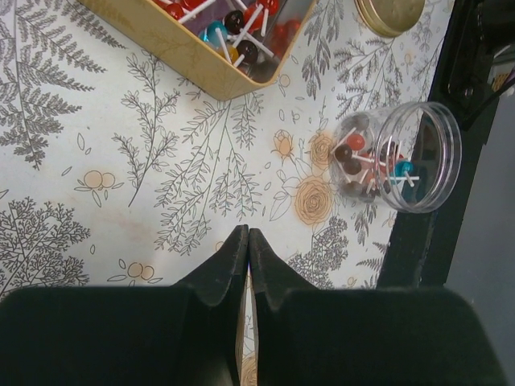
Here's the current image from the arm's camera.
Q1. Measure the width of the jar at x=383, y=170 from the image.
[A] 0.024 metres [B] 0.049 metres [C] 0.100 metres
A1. C

